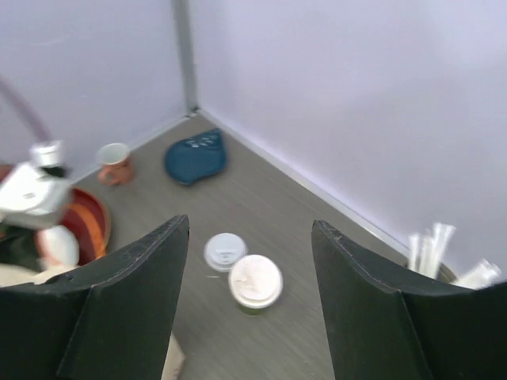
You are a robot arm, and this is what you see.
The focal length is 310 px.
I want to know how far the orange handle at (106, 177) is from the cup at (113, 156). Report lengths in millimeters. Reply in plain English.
Measured in 3D, the distance from the orange handle at (106, 177) to the cup at (113, 156) is 61 mm.
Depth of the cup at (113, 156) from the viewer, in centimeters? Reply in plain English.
From the viewpoint of this photo, the cup at (113, 156) is 75.5 cm away.
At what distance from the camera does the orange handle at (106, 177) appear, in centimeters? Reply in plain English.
Looking through the camera, the orange handle at (106, 177) is about 72.5 cm away.
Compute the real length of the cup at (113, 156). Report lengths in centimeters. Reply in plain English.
The overall length of the cup at (113, 156) works out to 9.8 cm.
